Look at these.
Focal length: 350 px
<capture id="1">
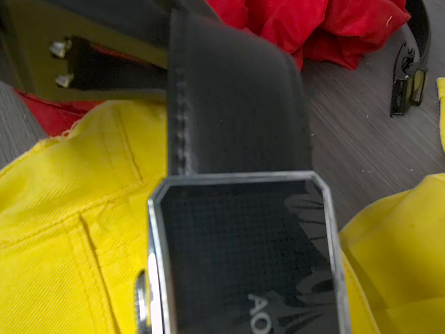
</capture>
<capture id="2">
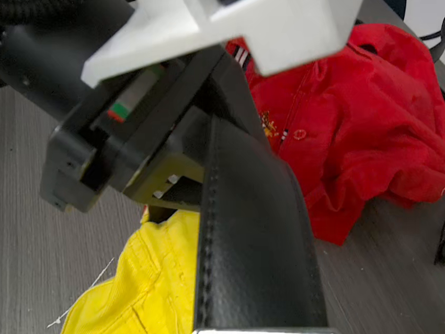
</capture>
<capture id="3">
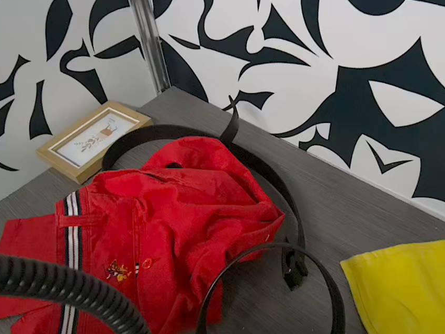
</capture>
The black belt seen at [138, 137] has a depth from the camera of 763 mm.
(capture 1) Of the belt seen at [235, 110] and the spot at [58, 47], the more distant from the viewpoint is the spot at [58, 47].
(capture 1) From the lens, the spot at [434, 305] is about 185 mm away.
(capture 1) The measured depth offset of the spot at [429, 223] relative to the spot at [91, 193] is 47 mm.
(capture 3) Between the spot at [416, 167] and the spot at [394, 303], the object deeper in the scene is the spot at [416, 167].
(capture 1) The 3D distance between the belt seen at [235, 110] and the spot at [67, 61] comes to 67 mm.
